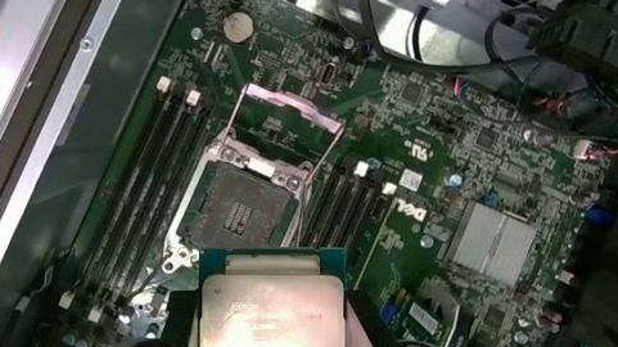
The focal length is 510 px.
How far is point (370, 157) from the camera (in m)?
0.34
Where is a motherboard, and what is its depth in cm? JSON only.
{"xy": [273, 136], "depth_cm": 33.6}
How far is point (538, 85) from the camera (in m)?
0.34
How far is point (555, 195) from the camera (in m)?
0.34
